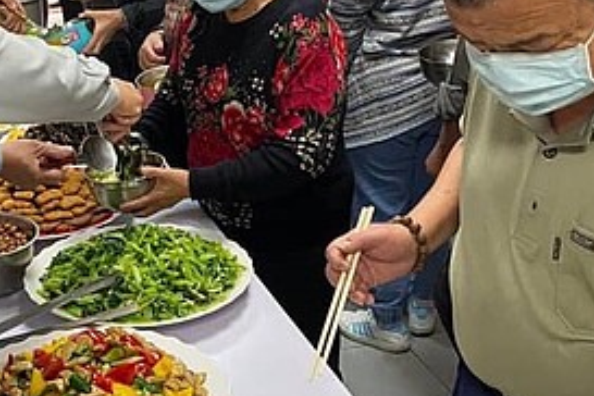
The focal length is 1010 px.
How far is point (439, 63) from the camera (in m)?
3.096
